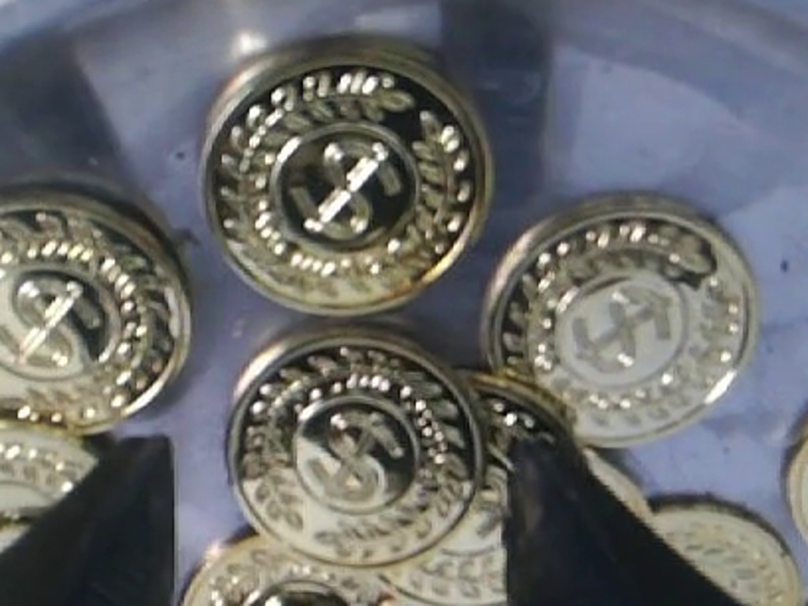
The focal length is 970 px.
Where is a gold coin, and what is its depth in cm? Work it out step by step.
Location: (349, 161)
Opposite edges: (207, 199), (488, 152)
Apparent span = √((488 - 207)² + (199 - 152)²) = 285 px
Physical span ≈ 3.4 cm
Depth = focal length · physical span / apparent span = 970 · 3.4 / 285 = 11.6 cm
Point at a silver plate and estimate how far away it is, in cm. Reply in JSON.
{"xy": [630, 56], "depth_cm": 11.3}
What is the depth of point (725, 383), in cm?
12.8
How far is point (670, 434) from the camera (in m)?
0.133
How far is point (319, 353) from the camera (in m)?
0.125
